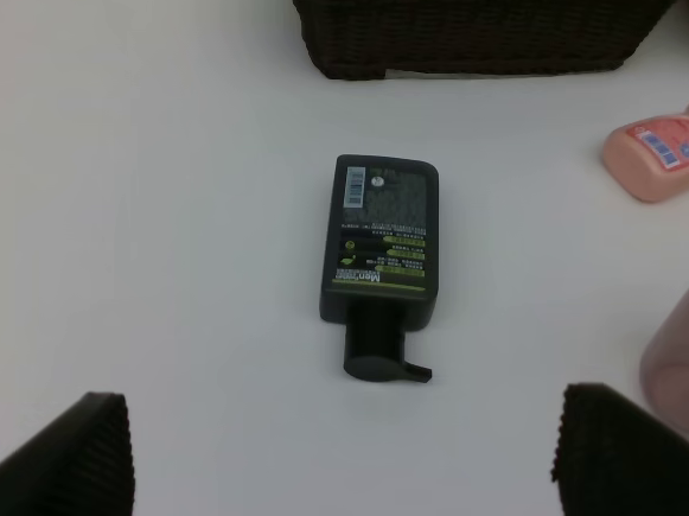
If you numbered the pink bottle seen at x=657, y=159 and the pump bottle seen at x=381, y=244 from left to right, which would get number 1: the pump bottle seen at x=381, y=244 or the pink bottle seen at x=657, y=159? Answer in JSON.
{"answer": "the pump bottle"}
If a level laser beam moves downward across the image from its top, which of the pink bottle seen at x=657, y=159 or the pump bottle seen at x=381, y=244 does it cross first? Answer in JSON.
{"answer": "the pink bottle"}
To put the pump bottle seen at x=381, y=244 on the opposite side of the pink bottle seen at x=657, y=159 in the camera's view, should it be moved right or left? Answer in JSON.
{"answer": "right"}
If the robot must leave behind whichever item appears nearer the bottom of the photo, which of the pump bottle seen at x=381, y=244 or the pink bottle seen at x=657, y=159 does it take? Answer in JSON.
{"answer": "the pink bottle"}
